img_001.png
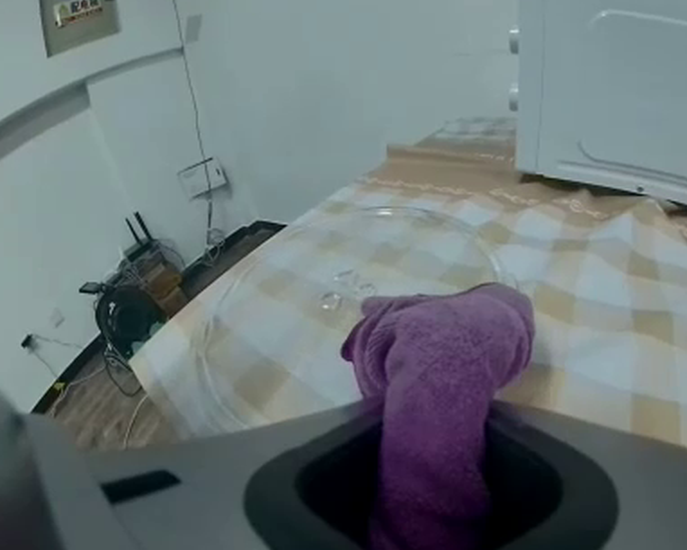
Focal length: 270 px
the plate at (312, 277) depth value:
24.5 centimeters
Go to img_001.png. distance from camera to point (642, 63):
11.2 centimeters
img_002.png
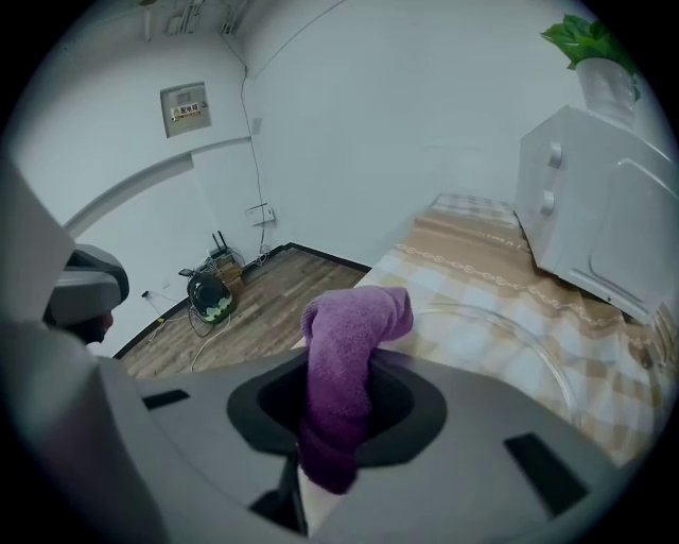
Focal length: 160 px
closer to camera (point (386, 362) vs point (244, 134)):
point (386, 362)
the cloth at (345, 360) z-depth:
7.1 centimeters
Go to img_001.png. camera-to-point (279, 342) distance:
19.8 centimeters
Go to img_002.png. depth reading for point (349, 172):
101.4 centimeters
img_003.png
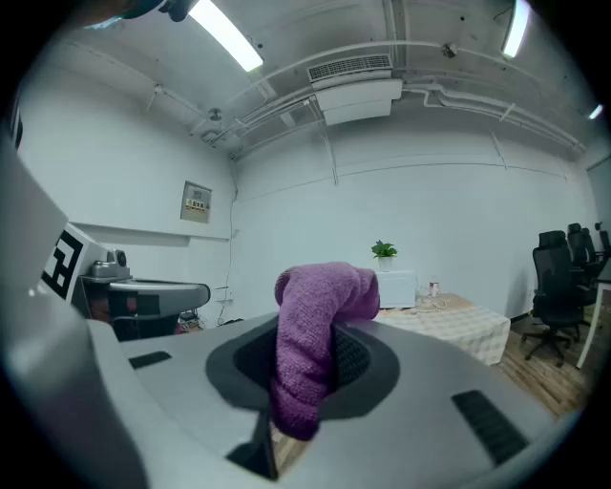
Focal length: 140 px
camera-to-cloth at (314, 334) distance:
7.6 centimeters
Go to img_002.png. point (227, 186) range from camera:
140.2 centimeters
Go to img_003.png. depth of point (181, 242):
159.3 centimeters
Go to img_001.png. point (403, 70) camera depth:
88.3 centimeters
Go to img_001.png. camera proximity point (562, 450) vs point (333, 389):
point (562, 450)
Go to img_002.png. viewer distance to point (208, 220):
137.2 centimeters
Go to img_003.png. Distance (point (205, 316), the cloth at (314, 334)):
239.8 centimeters
